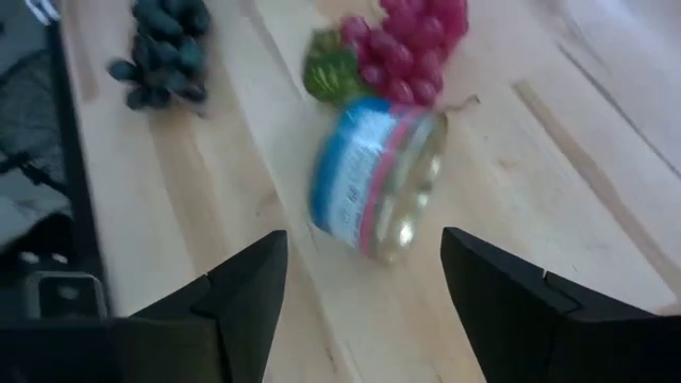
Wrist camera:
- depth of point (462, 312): 94 millimetres.
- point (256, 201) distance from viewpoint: 247 millimetres.
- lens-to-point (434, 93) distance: 224 millimetres.
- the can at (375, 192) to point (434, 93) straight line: 107 millimetres.
